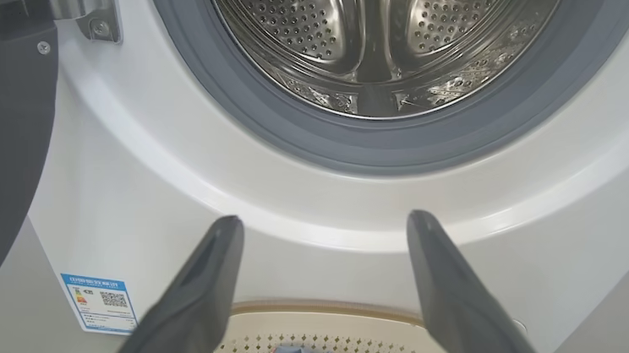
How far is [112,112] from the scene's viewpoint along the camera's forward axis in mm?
312

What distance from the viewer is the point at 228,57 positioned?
0.310 meters

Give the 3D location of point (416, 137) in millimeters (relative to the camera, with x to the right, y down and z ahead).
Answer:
(84, -32, 344)

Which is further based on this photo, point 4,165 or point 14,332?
point 14,332

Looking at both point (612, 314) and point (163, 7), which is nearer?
point (163, 7)

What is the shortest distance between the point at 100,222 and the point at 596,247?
1.491ft

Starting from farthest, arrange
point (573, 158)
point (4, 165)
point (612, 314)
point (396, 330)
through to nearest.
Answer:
1. point (612, 314)
2. point (396, 330)
3. point (573, 158)
4. point (4, 165)

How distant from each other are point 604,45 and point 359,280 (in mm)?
293

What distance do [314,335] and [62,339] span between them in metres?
0.302

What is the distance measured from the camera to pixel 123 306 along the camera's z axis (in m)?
0.467

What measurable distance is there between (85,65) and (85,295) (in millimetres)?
275

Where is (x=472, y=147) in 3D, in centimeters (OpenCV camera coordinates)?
(12.6, -2.3, 33.2)

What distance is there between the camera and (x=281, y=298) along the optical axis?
0.447m

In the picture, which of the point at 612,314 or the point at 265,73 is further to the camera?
the point at 612,314

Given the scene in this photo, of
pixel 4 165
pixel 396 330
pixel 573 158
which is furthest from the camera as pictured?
pixel 396 330

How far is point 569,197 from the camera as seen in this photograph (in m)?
0.346

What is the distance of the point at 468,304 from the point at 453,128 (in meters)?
0.277

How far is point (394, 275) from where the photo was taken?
0.420 metres

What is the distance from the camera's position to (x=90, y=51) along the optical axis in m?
0.284

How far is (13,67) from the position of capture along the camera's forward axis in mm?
227

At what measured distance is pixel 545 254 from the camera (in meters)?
0.393

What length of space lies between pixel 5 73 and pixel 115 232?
0.651 ft

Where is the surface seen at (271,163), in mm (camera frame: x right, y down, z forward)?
(-36, -11, 354)
